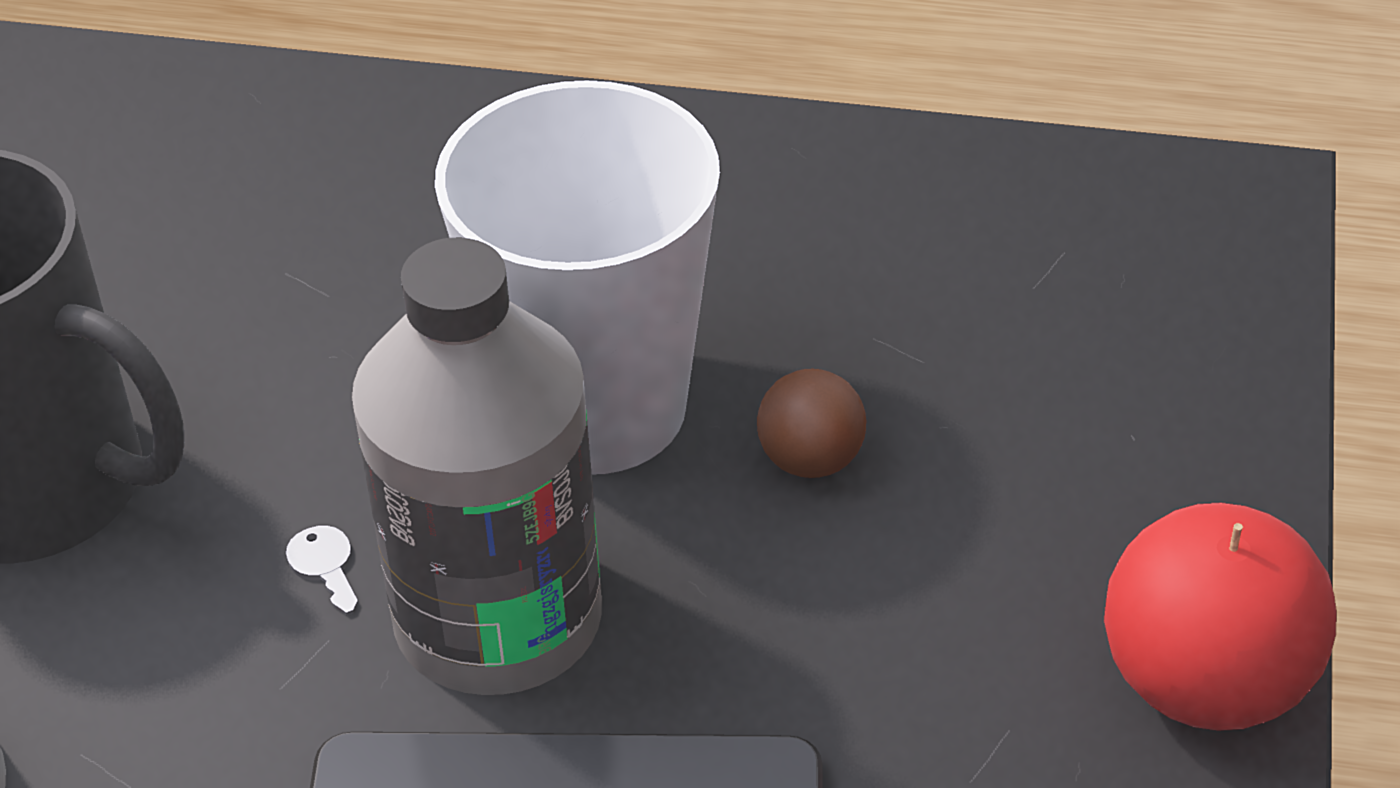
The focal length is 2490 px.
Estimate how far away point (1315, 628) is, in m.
0.746
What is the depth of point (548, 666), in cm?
79.6
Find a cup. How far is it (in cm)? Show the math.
Location: (591, 206)
Edge pixels: (522, 91), (690, 370)
Span in the image = sqrt((690 - 522)^2 + (370 - 91)^2) = 326 px
Physical span ≈ 11.0 cm
Distance from the camera = focal length * physical span / span in the image = 2490 * 11.0 / 326 = 84.0 cm
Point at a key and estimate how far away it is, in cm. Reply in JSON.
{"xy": [324, 563], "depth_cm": 83.3}
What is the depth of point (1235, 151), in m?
0.971
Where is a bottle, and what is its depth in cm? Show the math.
Location: (479, 478)
Edge pixels: (367, 484), (589, 447)
Span in the image = sqrt((589 - 367)^2 + (484 - 447)^2) = 225 px
Physical span ≈ 6.7 cm
Distance from the camera = focal length * physical span / span in the image = 2490 * 6.7 / 225 = 74.1 cm
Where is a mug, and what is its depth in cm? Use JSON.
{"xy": [66, 380], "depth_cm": 80.0}
